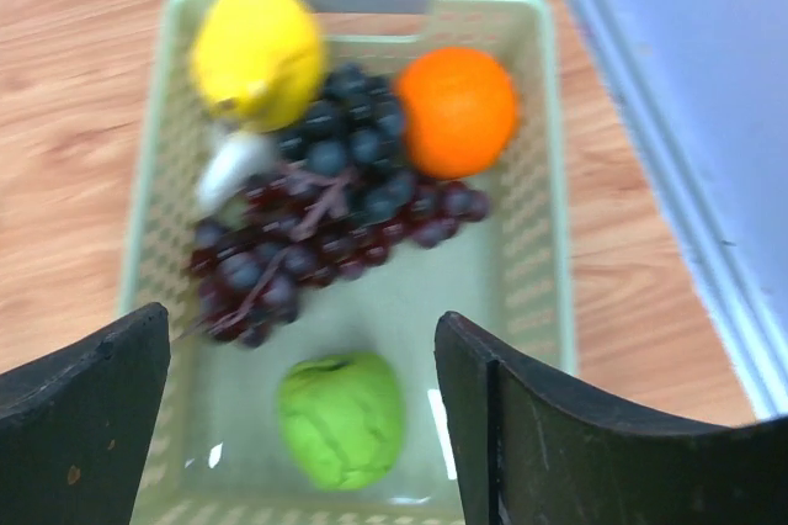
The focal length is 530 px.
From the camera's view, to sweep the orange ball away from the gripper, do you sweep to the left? No.
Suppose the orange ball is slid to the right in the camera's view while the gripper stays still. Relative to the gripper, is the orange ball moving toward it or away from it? Away from it.
